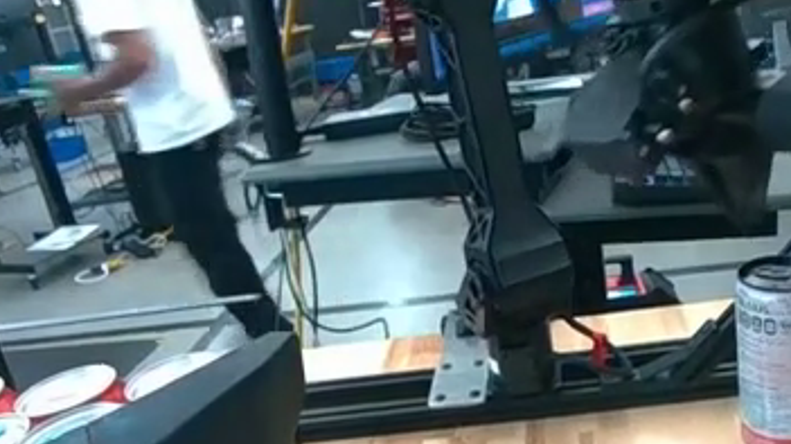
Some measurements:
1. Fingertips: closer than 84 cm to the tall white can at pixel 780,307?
yes
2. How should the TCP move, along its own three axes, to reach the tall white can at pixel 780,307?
15.9 cm right, 13.7 cm down and 31.1 cm forward
